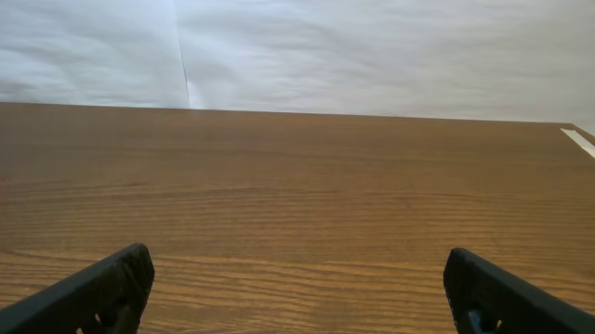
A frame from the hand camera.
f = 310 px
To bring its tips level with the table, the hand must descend seventeen centimetres.
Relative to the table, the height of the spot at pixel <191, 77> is seven centimetres.
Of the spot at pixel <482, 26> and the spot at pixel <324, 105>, the spot at pixel <324, 105> is lower.
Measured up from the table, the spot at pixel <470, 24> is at eighteen centimetres.
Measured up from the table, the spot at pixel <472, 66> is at eleven centimetres.
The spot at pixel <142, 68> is eight centimetres above the table.
